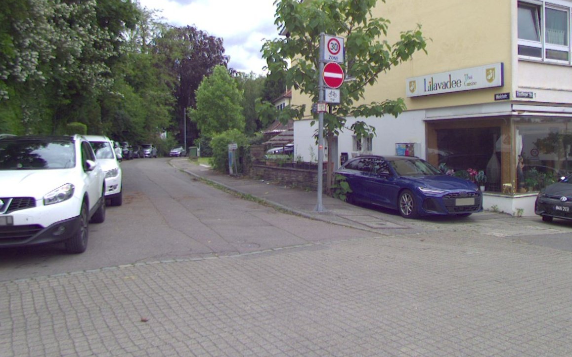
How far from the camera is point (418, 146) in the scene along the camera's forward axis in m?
15.6

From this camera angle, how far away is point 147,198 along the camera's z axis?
13129mm

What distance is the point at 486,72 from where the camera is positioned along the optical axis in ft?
43.1

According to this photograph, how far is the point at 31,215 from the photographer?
235 inches

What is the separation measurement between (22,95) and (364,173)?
29.3 ft

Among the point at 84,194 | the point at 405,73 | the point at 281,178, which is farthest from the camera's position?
the point at 281,178

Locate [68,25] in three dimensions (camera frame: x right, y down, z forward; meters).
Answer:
(-6.62, -4.51, 14.70)

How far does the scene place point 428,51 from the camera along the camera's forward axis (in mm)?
15115

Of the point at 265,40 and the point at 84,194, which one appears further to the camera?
the point at 265,40

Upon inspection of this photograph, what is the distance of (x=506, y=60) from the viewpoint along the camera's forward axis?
12.7 metres

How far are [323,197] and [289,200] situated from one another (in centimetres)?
114

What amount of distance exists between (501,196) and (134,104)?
127 ft

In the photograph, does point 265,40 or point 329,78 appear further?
point 265,40

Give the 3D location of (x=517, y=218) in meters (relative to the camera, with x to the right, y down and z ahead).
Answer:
(5.79, 0.95, 12.38)

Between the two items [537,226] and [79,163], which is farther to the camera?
[537,226]

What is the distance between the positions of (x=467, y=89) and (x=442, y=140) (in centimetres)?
554

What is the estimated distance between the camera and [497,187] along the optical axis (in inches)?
547

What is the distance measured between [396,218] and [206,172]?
14.1 metres

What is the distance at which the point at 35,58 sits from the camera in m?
12.9

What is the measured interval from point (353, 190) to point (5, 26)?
9.34m

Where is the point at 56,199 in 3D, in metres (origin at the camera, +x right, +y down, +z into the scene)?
(-2.89, 0.24, 6.21)

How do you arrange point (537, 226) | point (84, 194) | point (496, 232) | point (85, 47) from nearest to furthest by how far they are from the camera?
point (84, 194) → point (496, 232) → point (537, 226) → point (85, 47)

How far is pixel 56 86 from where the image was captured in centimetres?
1373
